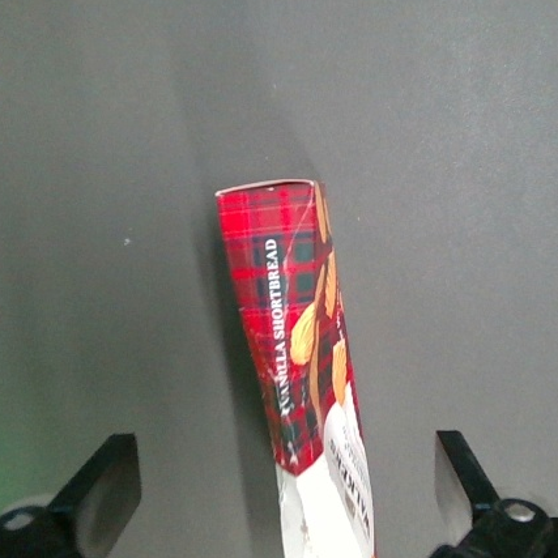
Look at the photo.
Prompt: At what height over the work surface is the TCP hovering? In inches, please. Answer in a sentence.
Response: The tips are 6.2 inches up.

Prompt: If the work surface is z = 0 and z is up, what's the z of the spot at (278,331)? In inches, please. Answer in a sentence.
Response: It's 4.3 inches up.

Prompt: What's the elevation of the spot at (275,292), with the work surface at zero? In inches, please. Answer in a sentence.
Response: It's 4.3 inches up.

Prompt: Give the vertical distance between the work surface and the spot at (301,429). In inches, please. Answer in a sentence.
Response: It's 4.3 inches up.

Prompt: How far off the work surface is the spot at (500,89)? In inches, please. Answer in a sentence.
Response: Its height is 0.0 inches.

